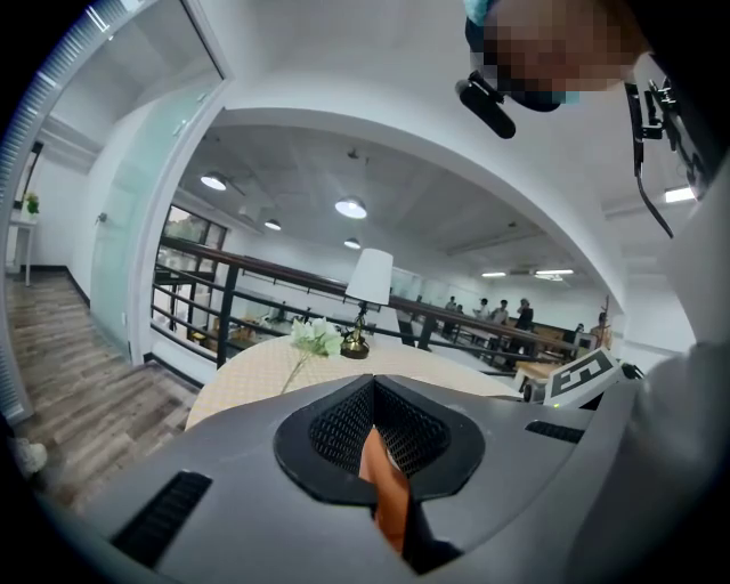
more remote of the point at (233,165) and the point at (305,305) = the point at (305,305)
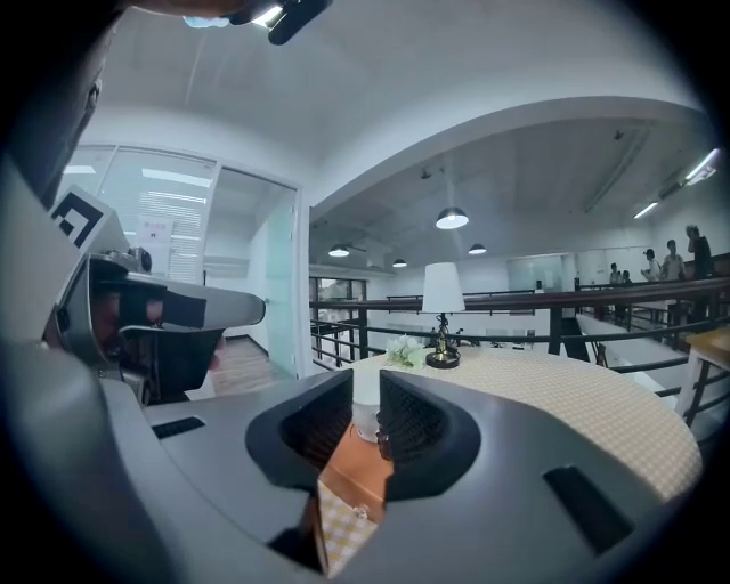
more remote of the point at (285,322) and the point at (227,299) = the point at (285,322)
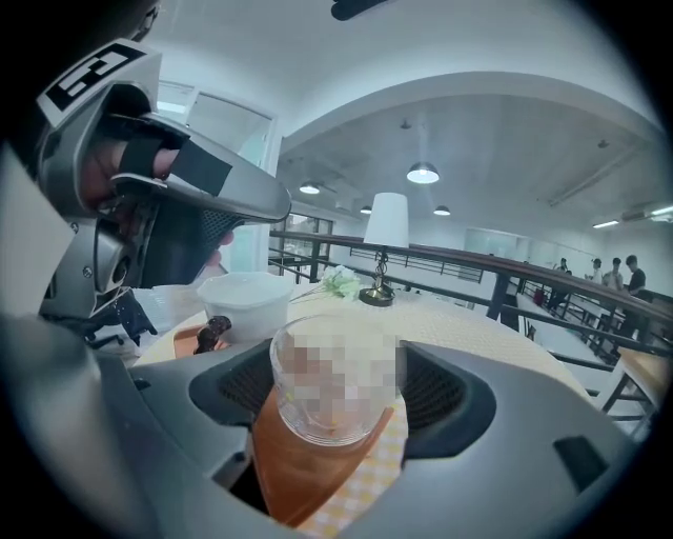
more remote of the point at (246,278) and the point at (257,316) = the point at (246,278)
